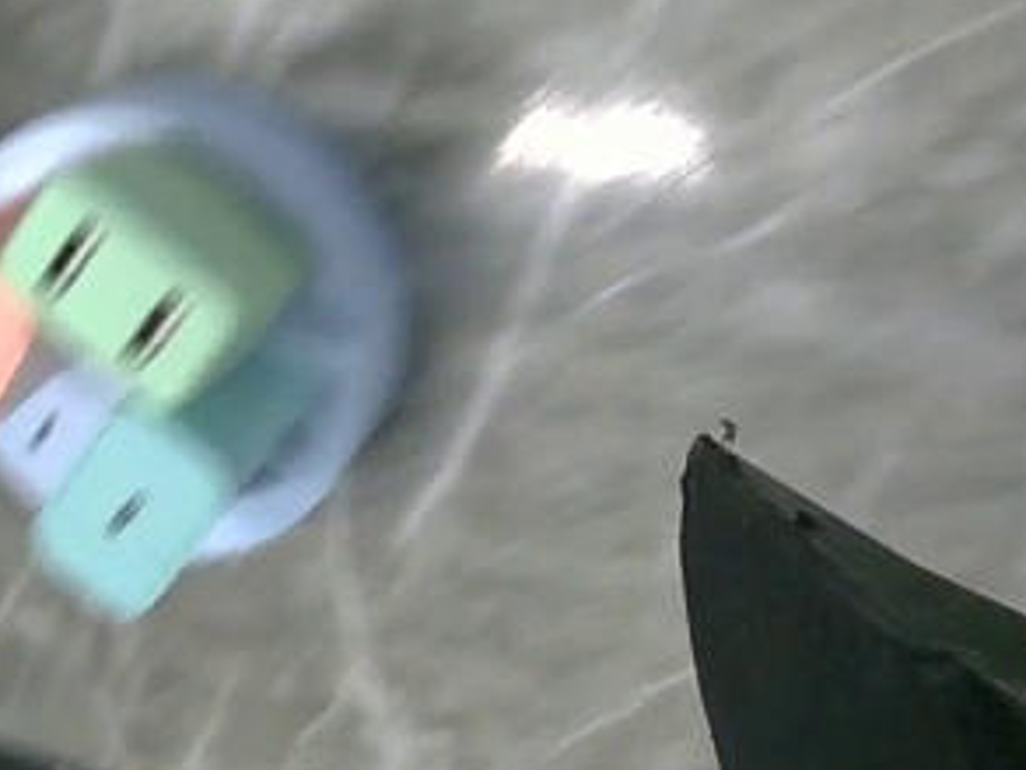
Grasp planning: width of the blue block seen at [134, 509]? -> About 0.025 m, judging by the image.
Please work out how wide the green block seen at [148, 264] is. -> Something like 0.043 m.
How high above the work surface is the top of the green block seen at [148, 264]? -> It reaches 0.081 m.
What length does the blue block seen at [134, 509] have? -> Estimated 0.058 m.
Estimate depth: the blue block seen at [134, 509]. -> Estimated at 0.250 m.
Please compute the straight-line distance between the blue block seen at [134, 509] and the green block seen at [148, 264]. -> Roughly 0.053 m in a straight line.
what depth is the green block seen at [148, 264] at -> Approximately 0.221 m.
